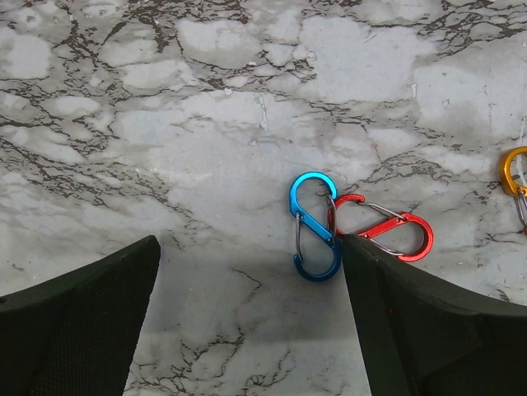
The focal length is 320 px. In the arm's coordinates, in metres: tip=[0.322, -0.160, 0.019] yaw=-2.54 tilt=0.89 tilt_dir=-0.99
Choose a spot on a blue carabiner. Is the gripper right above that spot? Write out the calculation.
Blue carabiner: pixel (302, 216)
Where the gripper would land: (251, 241)
Error right in the image ≈ 0.025 m
Error up in the image ≈ 0.011 m
Image right, in the arm's axes = (cos(yaw), sin(yaw)) = (cos(-2.54), sin(-2.54)) = (-0.824, -0.566)
Image up, in the arm's axes = (-sin(yaw), cos(yaw)) = (0.566, -0.824)
Move = error right × image right + error up × image up = 0.025 × (-0.824, -0.566) + 0.011 × (0.566, -0.824) = (-0.014, -0.023) m
Target = tip + move = (0.322, -0.160) + (-0.014, -0.023) = (0.308, -0.183) m
Length of the move = √((-0.014)² + (-0.023)²) = 0.027 m
Lined up (within 0.02 m)? 0.027 ≥ 0.02, so no
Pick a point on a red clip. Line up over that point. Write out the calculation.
Red clip: pixel (405, 218)
Where the gripper would land: (251, 241)
Error right in the image ≈ 0.074 m
Error up in the image ≈ 0.010 m
Image right, in the arm's axes = (cos(yaw), sin(yaw)) = (cos(-2.54), sin(-2.54)) = (-0.824, -0.566)
Image up, in the arm's axes = (-sin(yaw), cos(yaw)) = (0.566, -0.824)
Move = error right × image right + error up × image up = 0.074 × (-0.824, -0.566) + 0.010 × (0.566, -0.824) = (-0.055, -0.050) m
Target = tip + move = (0.322, -0.160) + (-0.055, -0.050) = (0.267, -0.210) m
Length of the move = √((-0.055)² + (-0.050)²) = 0.074 m
Lined up already (within 0.02 m)? 0.074 ≥ 0.02, so no
